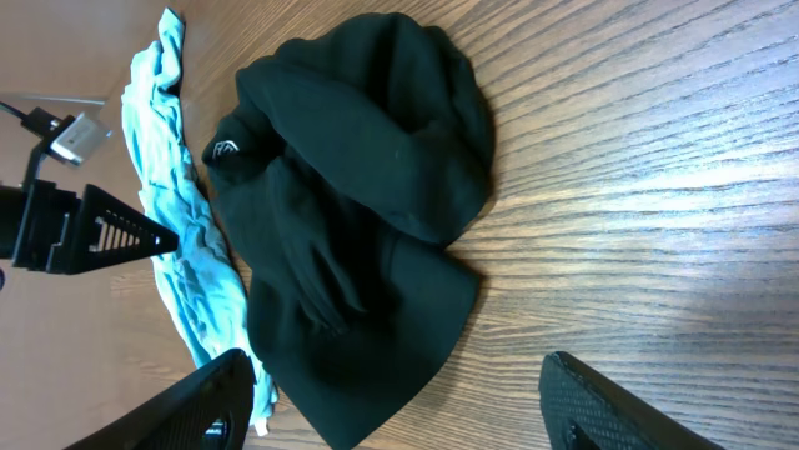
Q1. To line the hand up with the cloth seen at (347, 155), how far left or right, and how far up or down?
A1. Left 2.7 centimeters, up 1.4 centimeters.

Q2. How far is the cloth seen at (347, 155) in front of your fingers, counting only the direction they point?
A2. 14.0 centimeters.

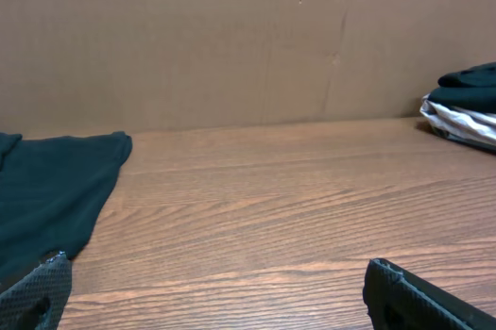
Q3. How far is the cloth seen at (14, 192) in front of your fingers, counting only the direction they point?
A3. 26.5 centimeters.

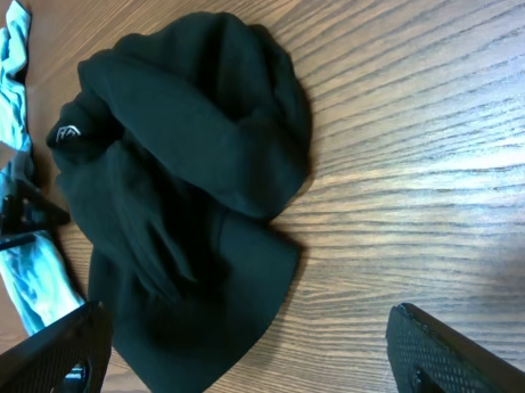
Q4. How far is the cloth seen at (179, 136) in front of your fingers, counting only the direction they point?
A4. 13.9 centimeters.

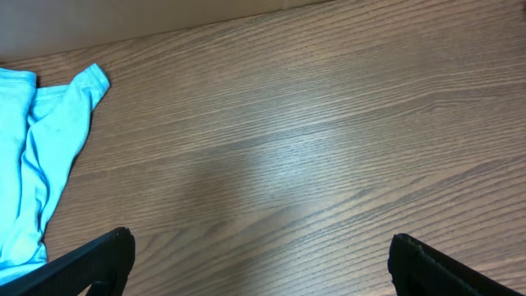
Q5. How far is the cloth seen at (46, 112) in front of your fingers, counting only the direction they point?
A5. 24.6 centimeters.

